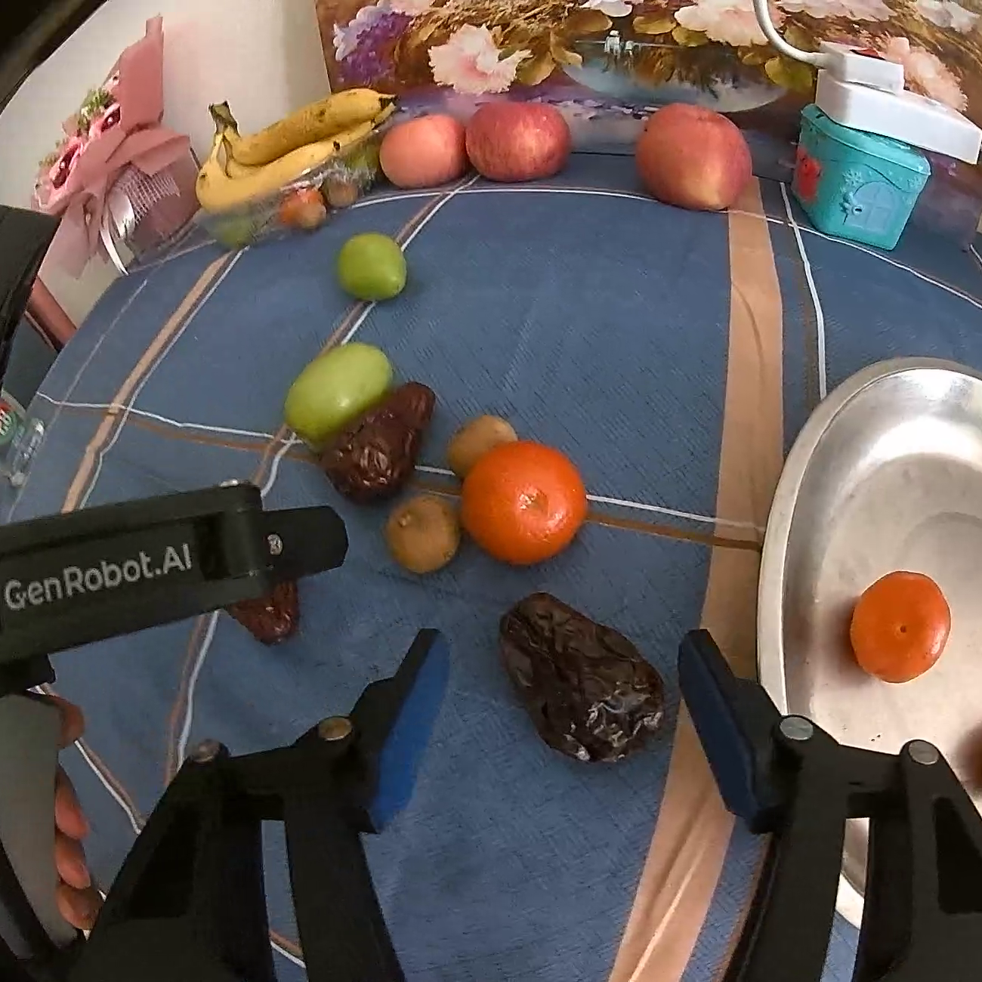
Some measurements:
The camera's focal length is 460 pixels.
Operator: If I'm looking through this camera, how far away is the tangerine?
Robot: 5.5 in.
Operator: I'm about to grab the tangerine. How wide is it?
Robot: 1.6 in.
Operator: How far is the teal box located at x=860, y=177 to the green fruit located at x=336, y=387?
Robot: 12.6 in.
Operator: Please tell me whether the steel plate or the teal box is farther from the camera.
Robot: The teal box.
